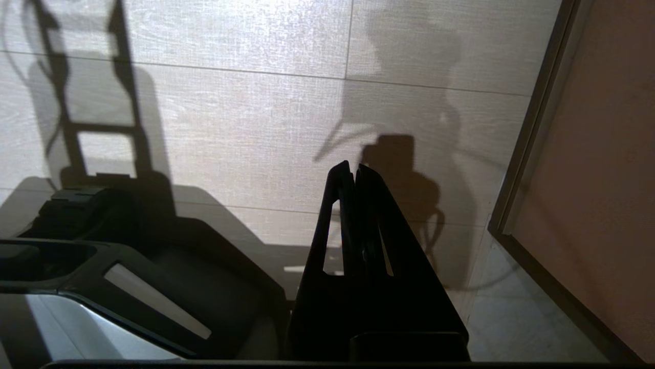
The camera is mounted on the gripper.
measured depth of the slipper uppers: not in the image
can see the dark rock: no
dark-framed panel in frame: yes
